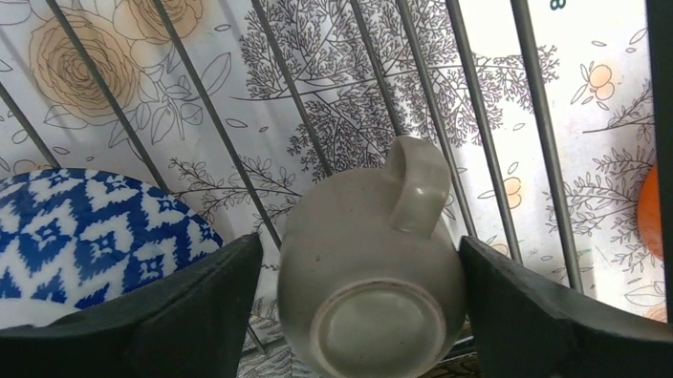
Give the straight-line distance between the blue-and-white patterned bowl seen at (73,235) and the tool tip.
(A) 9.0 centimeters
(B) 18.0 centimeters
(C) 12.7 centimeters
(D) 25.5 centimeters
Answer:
(A)
